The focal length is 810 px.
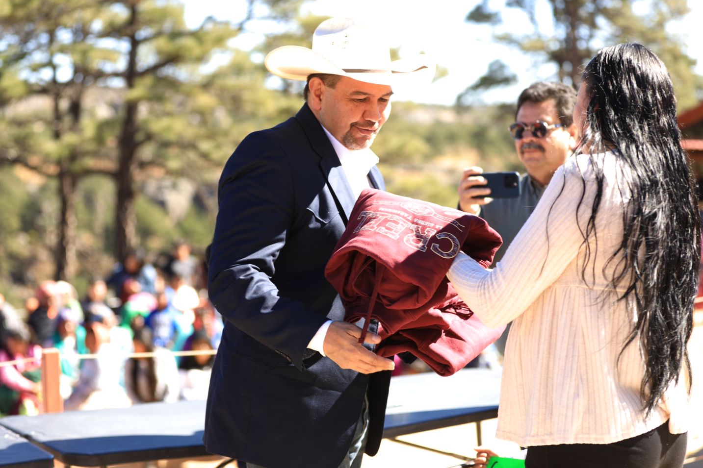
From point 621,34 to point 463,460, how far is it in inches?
838

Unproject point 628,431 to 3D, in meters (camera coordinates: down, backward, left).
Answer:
(0.41, -1.67, -0.57)

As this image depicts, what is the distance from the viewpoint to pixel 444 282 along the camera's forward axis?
6.17 ft

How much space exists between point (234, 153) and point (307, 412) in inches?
26.5

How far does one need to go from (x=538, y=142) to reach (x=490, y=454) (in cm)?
119

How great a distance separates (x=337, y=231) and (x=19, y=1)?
13.1 m

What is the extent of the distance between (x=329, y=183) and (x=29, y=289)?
1075 inches

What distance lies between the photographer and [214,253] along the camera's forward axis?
1930 millimetres

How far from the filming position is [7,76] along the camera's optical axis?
13596 mm

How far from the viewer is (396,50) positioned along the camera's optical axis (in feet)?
48.8

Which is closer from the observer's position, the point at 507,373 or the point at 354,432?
the point at 507,373

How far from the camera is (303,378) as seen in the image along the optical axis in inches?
79.7

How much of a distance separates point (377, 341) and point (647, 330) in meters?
0.58

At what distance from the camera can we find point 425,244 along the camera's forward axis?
1.80m

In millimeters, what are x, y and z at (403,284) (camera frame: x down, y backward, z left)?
(112, -1800, -117)

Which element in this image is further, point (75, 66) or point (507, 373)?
point (75, 66)

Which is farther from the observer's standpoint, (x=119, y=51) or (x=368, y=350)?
(x=119, y=51)

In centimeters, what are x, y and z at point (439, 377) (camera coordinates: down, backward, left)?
(69, -391, -42)

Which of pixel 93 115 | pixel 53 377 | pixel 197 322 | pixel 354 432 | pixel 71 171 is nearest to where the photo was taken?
pixel 354 432

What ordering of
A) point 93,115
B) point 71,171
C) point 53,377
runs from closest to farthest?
point 53,377, point 71,171, point 93,115

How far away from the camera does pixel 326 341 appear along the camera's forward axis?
1855 mm

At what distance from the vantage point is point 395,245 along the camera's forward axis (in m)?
1.79

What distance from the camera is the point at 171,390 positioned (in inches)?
239
